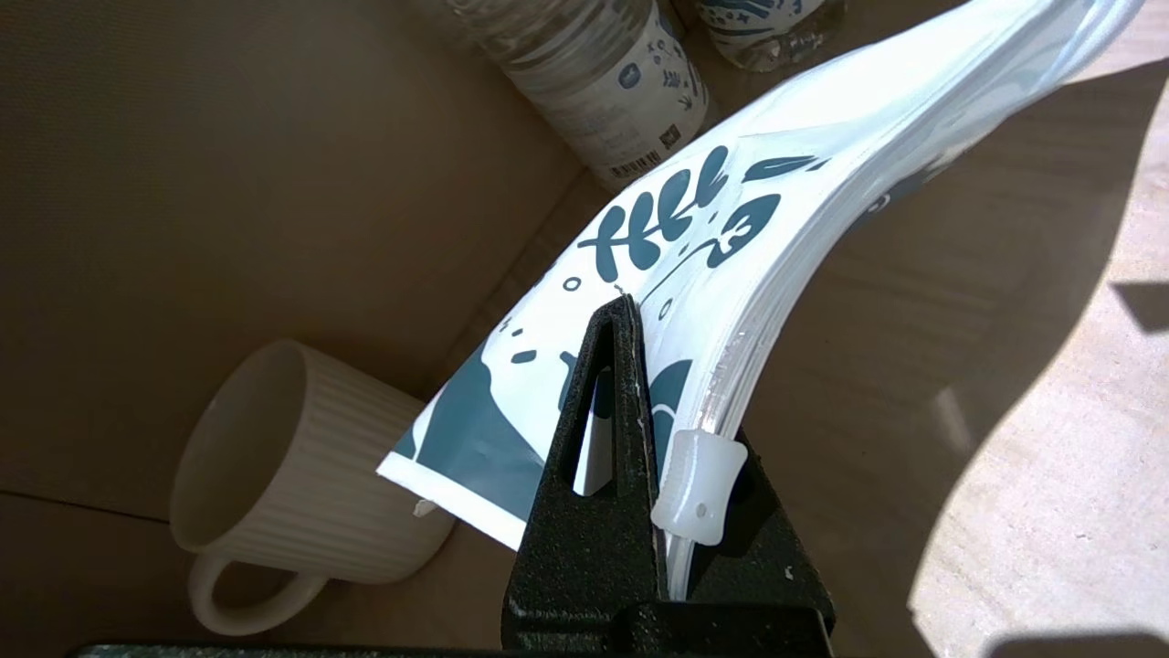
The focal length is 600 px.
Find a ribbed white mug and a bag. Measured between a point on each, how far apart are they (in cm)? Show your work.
Ribbed white mug: pixel (286, 504), depth ≈ 22.1 cm
Bag: pixel (712, 238), depth ≈ 10.7 cm
Difference across the image ≈ 15.5 cm
Depth difference = 22.1 − 10.7 = 11.4 cm
Distance = √(difference across the image² + depth difference²) = √(15.5² + 11.4²) = 19.2 cm
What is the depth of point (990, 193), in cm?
21.4
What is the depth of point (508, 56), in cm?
23.7
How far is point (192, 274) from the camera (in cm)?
25.2
